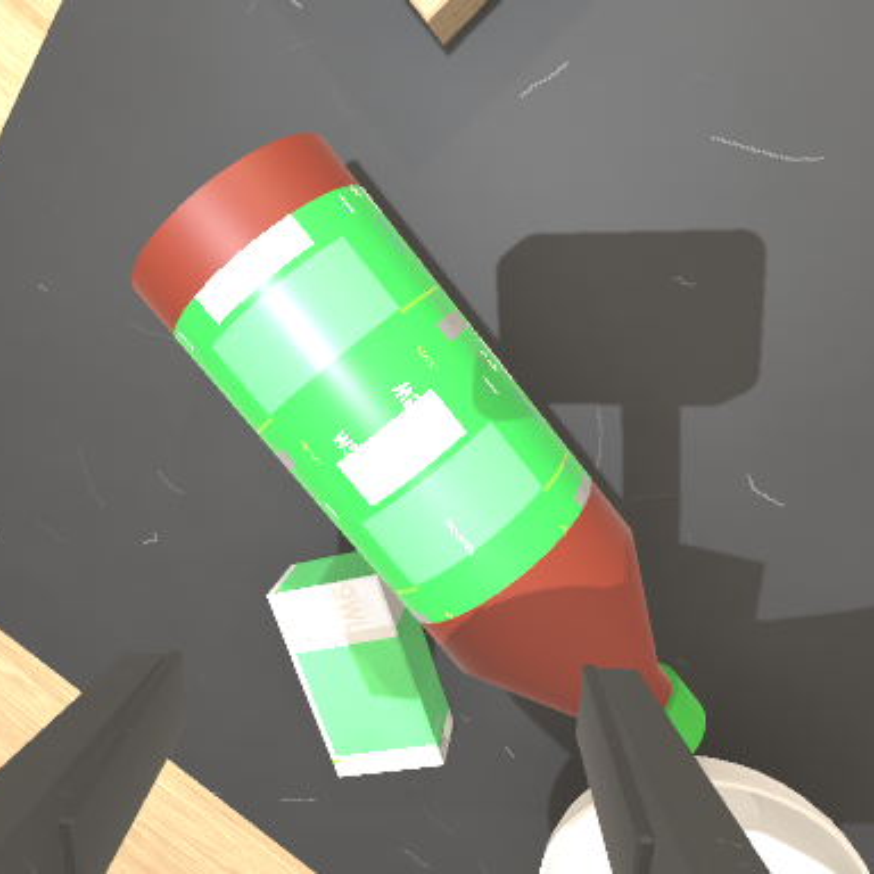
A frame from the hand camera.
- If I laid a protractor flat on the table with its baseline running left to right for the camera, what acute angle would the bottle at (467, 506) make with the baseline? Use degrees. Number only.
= 50
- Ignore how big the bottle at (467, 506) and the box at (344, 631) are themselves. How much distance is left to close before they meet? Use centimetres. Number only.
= 1
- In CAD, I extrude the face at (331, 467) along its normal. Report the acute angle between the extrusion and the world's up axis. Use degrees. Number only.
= 20
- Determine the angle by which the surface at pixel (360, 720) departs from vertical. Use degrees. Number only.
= 90
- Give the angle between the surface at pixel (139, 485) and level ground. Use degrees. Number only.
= 0
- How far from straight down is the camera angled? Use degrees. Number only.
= 20
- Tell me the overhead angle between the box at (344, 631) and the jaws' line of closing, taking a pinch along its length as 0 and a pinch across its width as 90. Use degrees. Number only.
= 71
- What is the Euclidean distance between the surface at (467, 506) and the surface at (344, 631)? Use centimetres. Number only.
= 8
